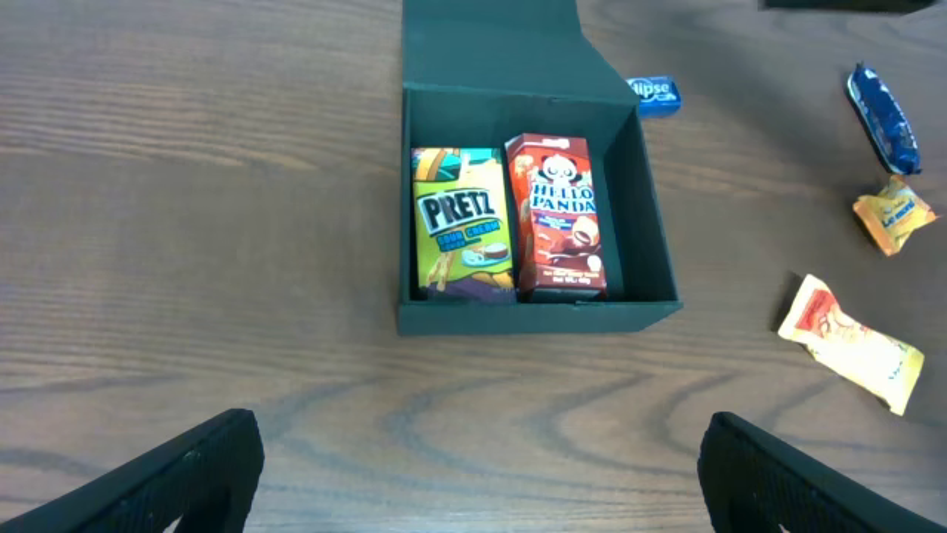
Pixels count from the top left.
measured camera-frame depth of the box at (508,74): 41.4 centimeters
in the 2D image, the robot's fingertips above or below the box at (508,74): Below
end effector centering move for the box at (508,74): Right: 2.7 centimeters, up: 4.0 centimeters
